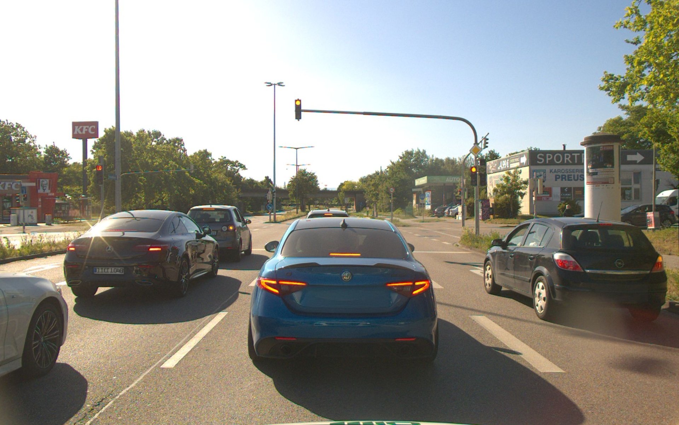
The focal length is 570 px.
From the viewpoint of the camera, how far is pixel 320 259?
202 inches

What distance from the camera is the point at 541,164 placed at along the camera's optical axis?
2206 inches

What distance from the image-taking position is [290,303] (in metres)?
4.97

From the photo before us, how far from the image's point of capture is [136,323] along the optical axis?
25.1ft

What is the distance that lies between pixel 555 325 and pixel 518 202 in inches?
1962

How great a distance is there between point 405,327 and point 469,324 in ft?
10.3

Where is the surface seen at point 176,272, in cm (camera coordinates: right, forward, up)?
(-277, 935, -98)

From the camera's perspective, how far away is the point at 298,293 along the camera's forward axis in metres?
5.01

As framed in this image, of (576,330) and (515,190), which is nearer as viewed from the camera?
(576,330)

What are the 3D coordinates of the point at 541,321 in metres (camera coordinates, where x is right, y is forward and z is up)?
(2.79, 8.11, -1.51)

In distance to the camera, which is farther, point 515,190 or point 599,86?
point 515,190

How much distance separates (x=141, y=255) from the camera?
8.97 m

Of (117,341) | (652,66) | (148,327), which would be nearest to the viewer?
(117,341)

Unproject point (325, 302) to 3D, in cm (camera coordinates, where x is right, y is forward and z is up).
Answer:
(-17, 497, -78)

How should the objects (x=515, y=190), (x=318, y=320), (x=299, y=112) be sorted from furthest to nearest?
(x=515, y=190), (x=299, y=112), (x=318, y=320)

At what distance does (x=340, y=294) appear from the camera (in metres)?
4.87

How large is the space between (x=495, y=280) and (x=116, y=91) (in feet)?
69.1

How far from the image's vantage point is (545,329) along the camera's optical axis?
7.61m

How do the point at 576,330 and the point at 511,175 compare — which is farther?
the point at 511,175

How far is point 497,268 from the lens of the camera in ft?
34.9

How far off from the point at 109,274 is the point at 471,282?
291 inches

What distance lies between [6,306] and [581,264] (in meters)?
6.74

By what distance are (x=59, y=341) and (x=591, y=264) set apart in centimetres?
646
